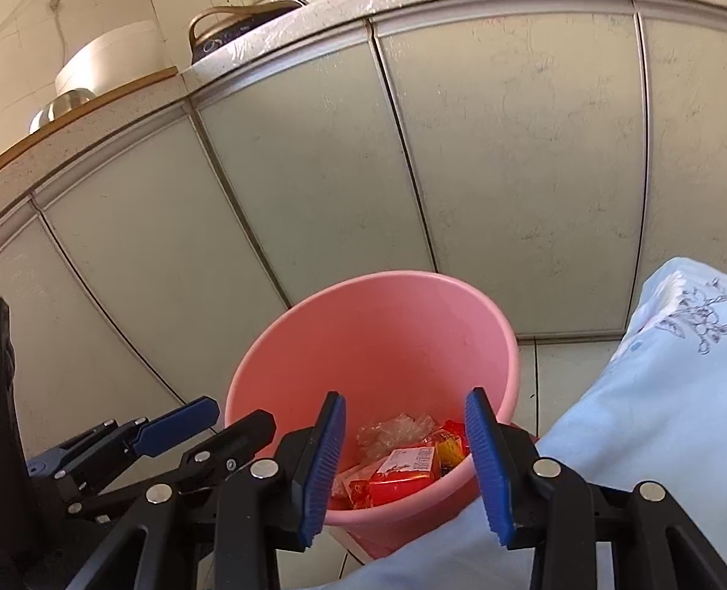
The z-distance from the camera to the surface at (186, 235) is 60.7 centimetres.
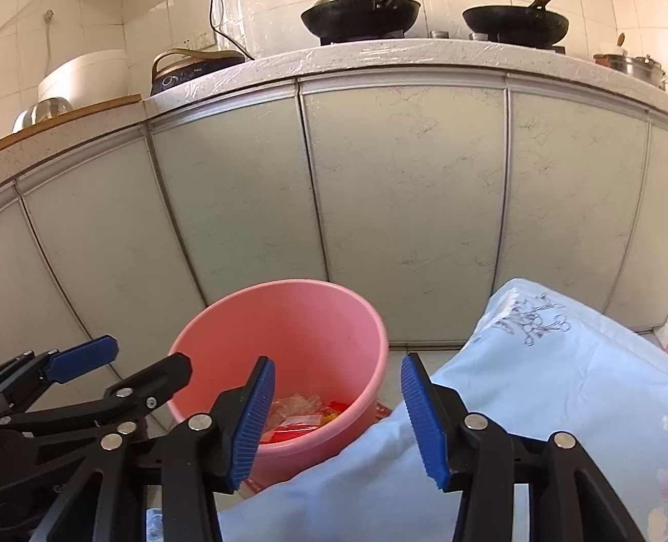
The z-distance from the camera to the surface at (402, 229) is 64.4 centimetres.
